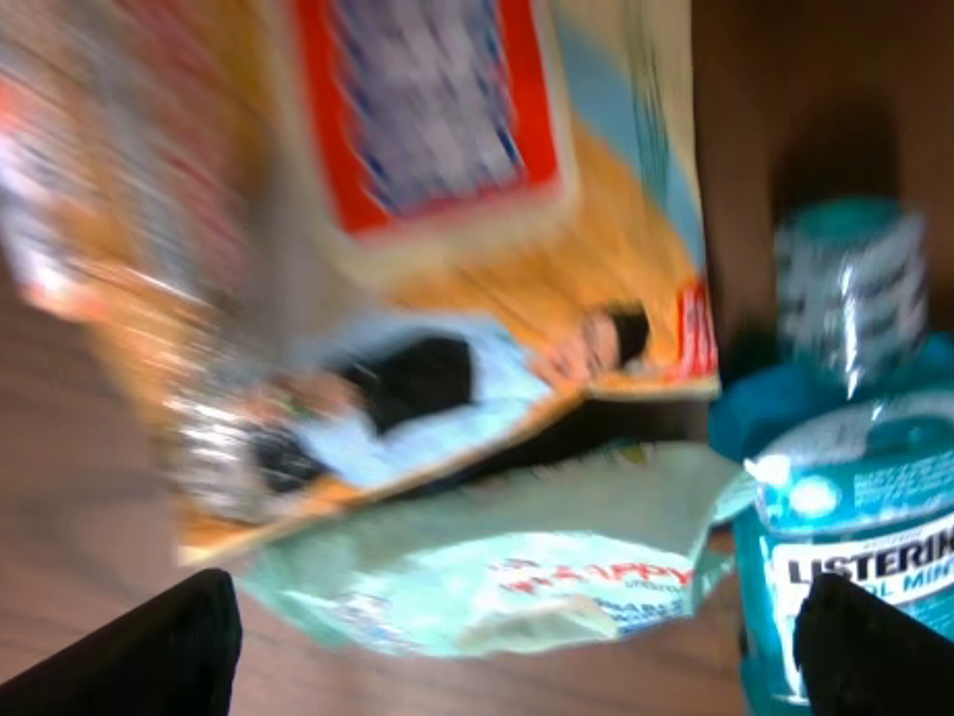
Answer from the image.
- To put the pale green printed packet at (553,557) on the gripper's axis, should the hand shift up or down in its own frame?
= down
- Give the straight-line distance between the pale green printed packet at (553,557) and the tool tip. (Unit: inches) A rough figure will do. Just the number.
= 2
